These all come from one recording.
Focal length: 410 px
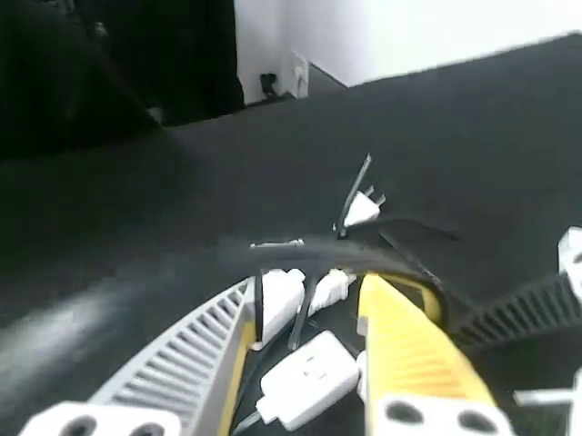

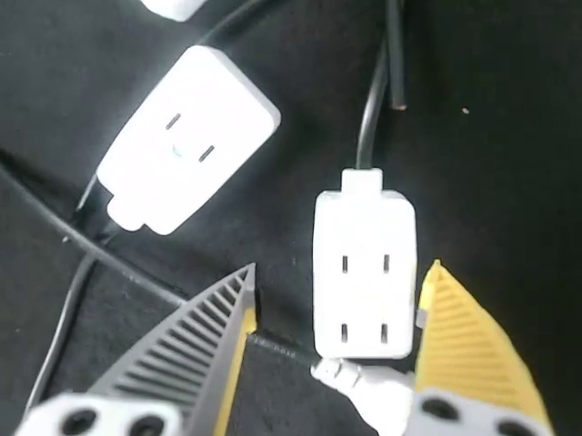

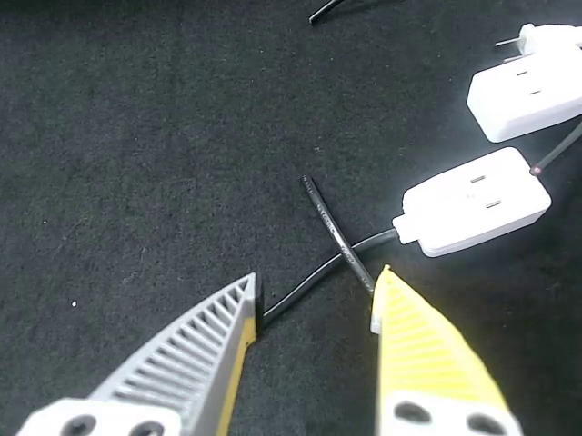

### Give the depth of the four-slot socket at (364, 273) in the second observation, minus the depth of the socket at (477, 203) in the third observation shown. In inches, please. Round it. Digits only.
-2

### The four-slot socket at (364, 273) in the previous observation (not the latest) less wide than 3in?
yes

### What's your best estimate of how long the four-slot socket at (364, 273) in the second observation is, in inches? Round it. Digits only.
2

